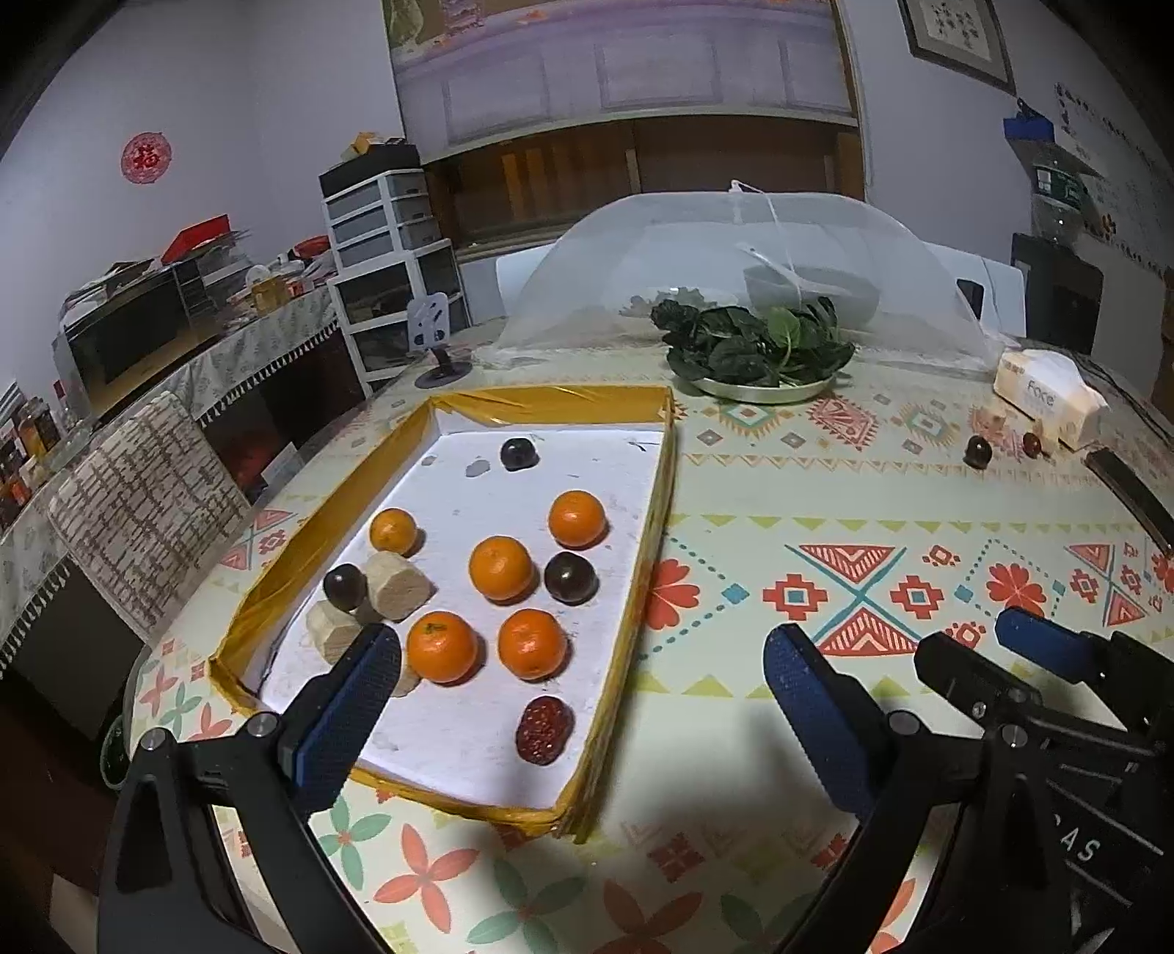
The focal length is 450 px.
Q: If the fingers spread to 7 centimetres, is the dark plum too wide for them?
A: Nope.
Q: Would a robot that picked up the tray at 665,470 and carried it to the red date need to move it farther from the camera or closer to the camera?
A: Closer.
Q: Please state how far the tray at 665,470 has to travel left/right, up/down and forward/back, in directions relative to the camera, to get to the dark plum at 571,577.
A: 5.7 centimetres to the left, 5.8 centimetres down, 4.3 centimetres back.
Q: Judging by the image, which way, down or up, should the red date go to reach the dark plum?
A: Up.
